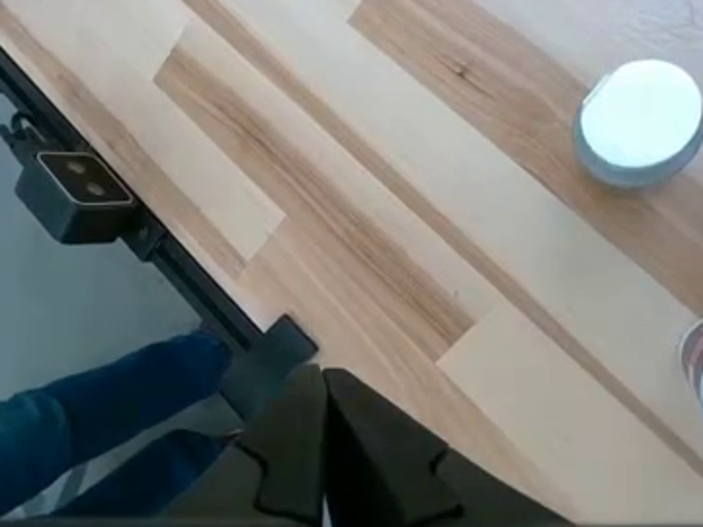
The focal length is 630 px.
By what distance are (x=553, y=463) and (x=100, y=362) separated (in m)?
1.326

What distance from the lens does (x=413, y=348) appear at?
0.298 meters

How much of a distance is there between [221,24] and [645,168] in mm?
229

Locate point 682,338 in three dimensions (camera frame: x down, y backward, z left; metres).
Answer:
(0.029, -0.261, -0.126)

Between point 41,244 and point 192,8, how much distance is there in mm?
1312

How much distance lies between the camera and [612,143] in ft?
0.568

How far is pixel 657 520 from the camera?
267 mm

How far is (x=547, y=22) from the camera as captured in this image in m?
0.271

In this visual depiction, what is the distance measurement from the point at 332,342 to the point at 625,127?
0.578ft

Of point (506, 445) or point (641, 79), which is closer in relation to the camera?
point (641, 79)

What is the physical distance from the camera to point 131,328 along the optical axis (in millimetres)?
1373

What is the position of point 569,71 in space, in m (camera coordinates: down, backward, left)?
(-0.077, -0.269, -0.086)

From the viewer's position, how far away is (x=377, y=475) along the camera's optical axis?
0.230 ft

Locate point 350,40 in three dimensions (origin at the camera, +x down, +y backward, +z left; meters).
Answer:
(-0.104, -0.300, 0.001)

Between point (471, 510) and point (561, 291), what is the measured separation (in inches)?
8.91

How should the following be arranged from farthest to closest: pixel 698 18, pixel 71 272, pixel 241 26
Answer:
pixel 71 272 → pixel 241 26 → pixel 698 18

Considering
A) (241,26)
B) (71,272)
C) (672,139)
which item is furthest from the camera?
(71,272)

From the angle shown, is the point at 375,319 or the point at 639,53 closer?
the point at 639,53

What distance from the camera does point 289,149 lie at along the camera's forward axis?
314 millimetres

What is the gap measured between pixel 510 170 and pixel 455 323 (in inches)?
2.74

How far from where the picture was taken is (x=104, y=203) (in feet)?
1.029

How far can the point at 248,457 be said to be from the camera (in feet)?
0.229

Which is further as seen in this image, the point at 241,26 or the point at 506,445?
the point at 241,26
